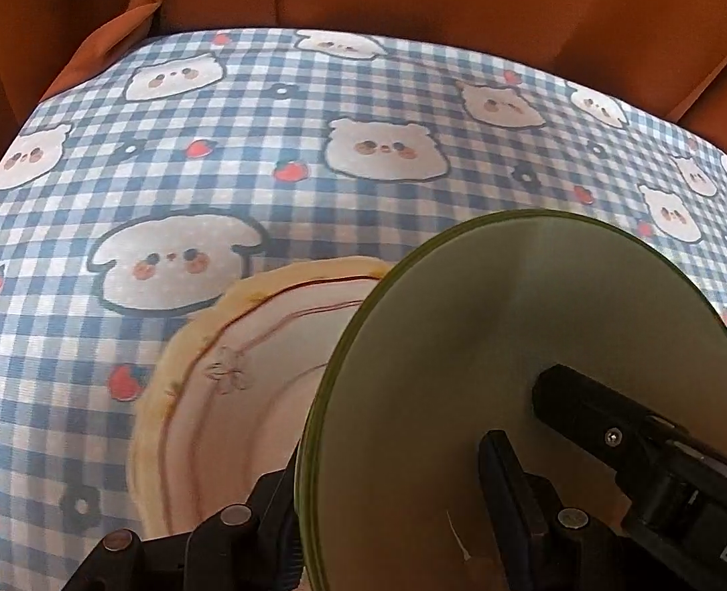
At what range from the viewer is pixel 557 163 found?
0.358m

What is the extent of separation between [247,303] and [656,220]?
1.347 ft

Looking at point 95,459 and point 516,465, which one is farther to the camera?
point 95,459

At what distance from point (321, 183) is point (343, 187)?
0.053 feet

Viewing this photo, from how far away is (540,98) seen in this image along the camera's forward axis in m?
0.419

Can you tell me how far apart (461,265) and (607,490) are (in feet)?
0.311

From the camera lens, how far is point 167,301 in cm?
23.0

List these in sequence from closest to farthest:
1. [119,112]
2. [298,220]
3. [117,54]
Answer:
[298,220] → [119,112] → [117,54]

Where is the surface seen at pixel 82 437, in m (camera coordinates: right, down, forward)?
(-0.161, 0.074, 0.183)

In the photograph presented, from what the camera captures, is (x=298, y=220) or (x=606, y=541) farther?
(x=298, y=220)

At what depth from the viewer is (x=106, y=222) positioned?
0.819 ft

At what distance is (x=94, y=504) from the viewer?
0.167 meters

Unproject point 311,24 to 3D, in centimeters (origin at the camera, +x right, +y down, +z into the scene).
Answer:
(-6.8, -31.8, 40.6)

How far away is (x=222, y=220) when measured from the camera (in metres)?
0.263

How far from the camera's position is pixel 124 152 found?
0.925 ft

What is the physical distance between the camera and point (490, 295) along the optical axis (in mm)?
105

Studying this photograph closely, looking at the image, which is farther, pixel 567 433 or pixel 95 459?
pixel 95 459

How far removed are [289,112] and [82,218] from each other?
0.188 m

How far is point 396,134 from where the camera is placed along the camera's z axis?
1.090ft

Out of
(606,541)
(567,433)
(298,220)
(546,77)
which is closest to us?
(606,541)

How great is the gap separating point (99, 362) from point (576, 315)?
241 millimetres

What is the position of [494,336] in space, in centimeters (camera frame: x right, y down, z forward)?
(3.7, 1.2, 11.4)

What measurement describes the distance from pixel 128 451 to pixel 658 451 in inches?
9.09
